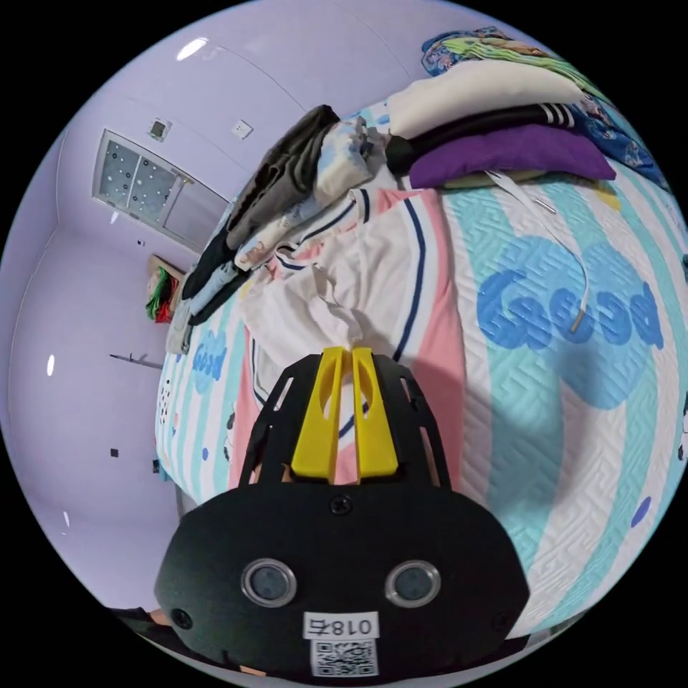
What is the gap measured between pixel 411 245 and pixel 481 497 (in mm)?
193

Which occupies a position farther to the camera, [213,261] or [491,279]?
[213,261]

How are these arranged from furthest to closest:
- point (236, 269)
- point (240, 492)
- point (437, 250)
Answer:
1. point (236, 269)
2. point (437, 250)
3. point (240, 492)

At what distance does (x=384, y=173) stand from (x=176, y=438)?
0.665m

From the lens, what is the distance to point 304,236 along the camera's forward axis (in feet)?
0.789

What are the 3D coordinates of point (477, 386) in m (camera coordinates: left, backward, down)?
(-0.082, -0.109, 0.023)

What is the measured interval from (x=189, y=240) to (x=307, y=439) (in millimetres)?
1943

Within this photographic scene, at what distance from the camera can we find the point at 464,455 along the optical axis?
0.332 ft

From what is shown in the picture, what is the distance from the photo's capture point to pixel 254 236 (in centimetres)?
27.3

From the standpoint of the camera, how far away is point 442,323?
12.8cm

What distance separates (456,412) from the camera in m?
0.112

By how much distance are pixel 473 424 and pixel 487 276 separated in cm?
10.2

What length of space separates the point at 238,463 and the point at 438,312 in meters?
0.285

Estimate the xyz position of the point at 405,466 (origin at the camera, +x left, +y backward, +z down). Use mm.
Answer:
(-20, -58, 38)

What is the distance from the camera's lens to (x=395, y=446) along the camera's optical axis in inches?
2.55

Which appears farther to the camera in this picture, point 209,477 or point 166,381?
point 166,381

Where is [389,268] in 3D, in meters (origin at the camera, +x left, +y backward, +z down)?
(-0.037, -0.164, -0.070)

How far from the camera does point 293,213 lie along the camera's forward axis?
22.9cm

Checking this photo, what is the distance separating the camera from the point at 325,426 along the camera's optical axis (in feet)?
0.234

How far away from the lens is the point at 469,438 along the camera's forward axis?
10.3cm

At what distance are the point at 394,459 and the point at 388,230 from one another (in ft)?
0.616

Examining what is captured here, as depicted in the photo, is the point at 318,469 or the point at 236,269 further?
the point at 236,269

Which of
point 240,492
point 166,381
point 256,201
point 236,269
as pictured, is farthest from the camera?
point 166,381
